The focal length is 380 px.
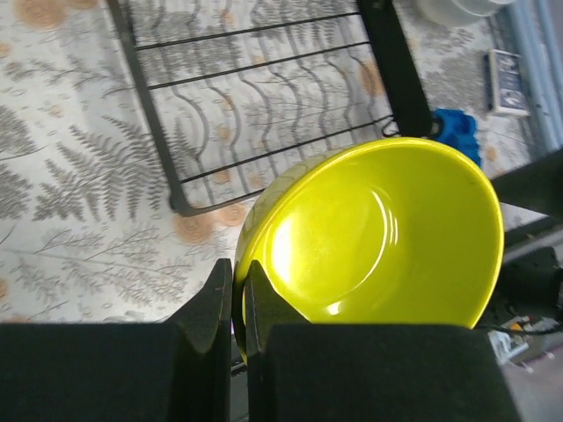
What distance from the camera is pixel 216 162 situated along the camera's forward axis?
1.239 feet

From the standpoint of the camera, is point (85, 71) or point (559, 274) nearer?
point (85, 71)

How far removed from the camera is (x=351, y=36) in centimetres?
46.1

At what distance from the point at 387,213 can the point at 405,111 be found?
29.4 centimetres

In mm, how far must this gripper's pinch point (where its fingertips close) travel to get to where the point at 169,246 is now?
219

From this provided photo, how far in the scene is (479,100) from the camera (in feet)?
1.836

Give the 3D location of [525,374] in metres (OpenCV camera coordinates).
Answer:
(0.327, 0.220, 0.533)

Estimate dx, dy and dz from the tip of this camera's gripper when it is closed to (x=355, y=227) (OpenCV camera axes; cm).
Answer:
(5.0, -1.3, 3.3)

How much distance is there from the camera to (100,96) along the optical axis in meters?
0.336

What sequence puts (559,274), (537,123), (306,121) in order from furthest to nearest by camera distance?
1. (537,123)
2. (559,274)
3. (306,121)

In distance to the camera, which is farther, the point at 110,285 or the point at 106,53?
the point at 106,53

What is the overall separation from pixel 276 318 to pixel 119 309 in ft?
0.929

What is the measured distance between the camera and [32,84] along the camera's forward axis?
12.25 inches

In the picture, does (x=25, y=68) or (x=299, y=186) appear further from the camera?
(x=25, y=68)

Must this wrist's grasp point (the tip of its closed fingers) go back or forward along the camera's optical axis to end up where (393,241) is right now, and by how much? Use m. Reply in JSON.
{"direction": "forward", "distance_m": 0.040}

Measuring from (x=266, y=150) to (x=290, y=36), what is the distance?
0.462 feet

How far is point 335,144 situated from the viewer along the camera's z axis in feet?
1.451

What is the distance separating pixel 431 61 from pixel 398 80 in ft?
0.419

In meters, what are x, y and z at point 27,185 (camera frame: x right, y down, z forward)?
(-0.215, -0.022, 0.301)

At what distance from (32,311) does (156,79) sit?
0.237m

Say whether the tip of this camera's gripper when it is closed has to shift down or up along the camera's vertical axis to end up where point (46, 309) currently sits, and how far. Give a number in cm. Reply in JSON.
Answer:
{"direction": "down", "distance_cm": 6.3}

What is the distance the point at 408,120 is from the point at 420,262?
29.6 centimetres

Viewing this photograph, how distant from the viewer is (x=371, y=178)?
0.173 m

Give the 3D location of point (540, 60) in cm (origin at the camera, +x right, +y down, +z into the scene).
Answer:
(36.4, -21.3, 56.5)

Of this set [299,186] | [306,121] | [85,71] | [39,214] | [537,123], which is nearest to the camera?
[299,186]

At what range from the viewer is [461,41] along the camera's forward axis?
55.8 centimetres

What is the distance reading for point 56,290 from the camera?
0.302 meters
